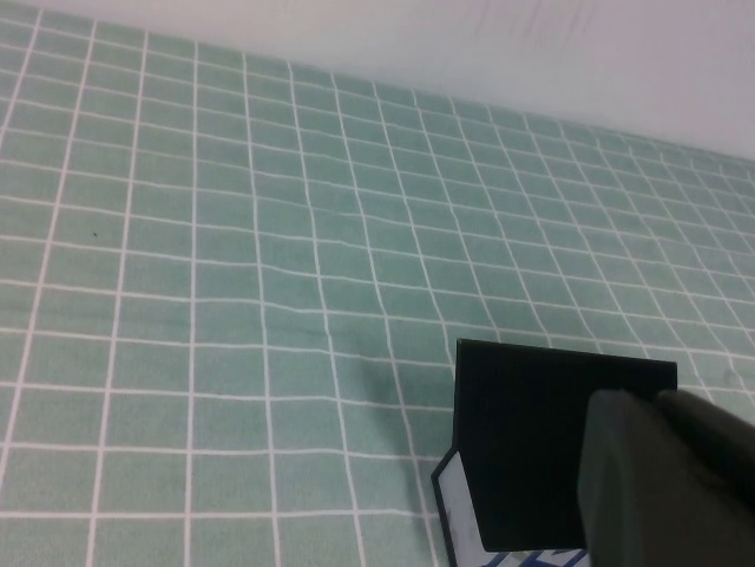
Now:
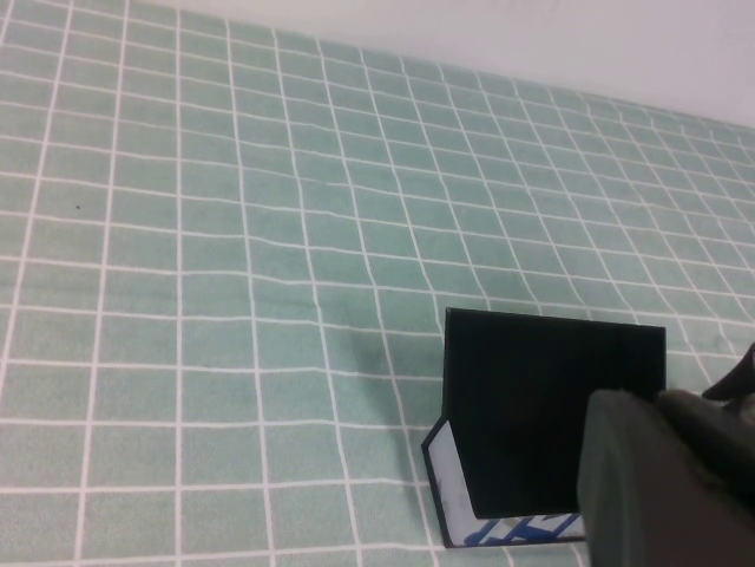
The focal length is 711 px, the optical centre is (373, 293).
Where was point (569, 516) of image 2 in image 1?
[578, 552]
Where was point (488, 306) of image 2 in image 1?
[498, 337]
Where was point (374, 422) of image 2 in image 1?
[383, 452]
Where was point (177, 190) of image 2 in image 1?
[193, 219]
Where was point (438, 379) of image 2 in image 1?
[448, 410]
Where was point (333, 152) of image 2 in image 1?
[346, 183]
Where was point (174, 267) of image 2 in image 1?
[187, 294]
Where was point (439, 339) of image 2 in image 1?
[449, 369]
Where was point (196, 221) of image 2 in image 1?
[210, 249]
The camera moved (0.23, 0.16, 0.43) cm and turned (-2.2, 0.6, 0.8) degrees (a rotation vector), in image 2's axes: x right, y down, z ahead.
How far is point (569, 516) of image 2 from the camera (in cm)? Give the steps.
Same point in image 1: (578, 552)
Lens distortion: small
Corrected for the turn = (578, 552) rotated by (2.2, -0.6, -0.8) degrees = (571, 518)
Shift in x = 571 - 569 = 2 px, too small to triangulate
Depth ~ 41.1 cm
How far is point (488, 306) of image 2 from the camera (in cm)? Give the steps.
Same point in image 1: (498, 337)
Lens distortion: small
Corrected for the turn = (498, 337) rotated by (2.2, -0.6, -0.8) degrees = (491, 308)
Shift in x = 491 - 488 = 3 px, too small to triangulate
Depth ~ 57.4 cm
